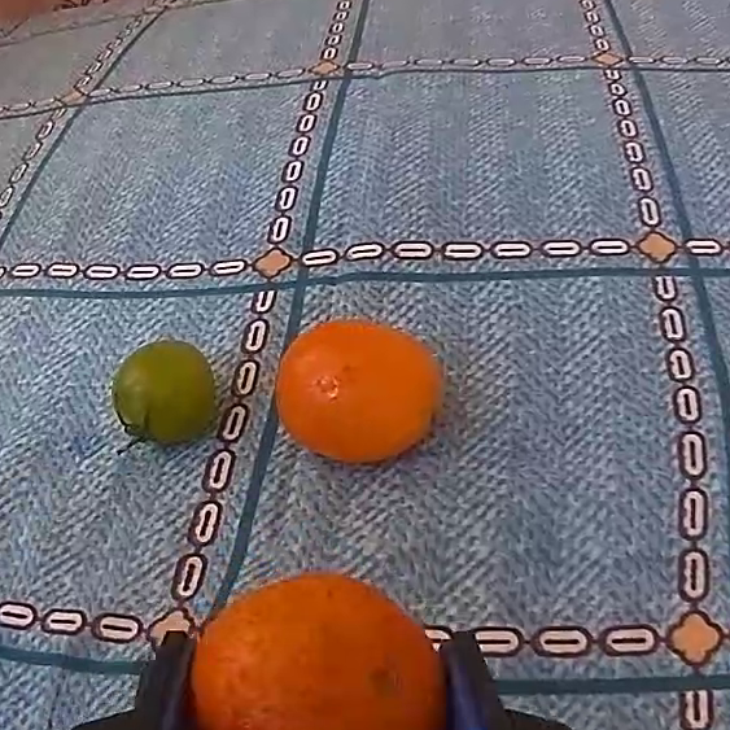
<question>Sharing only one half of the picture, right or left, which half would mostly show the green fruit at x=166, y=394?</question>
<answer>left</answer>
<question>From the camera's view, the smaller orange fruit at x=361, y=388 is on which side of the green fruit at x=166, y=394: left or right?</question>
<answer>right</answer>
